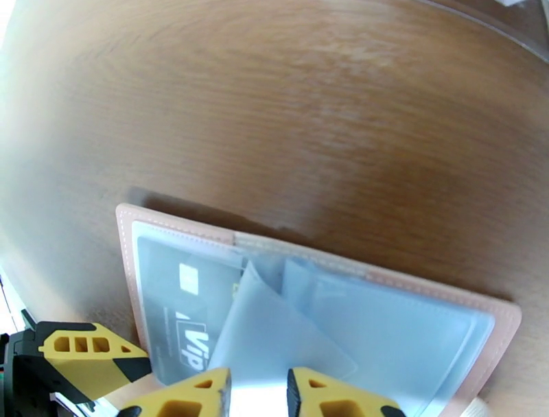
Operator: please estimate depth for point 252,213
Robot: about 94 mm
Operator: Which of these is closer to the viewer: point 161,90 or point 260,33?
Robot: point 260,33
Operator: Find the distance between point 335,162 and the camera.
Robot: about 79 mm
Operator: What distance is point 399,151 from the camera at?
Robot: about 71 mm
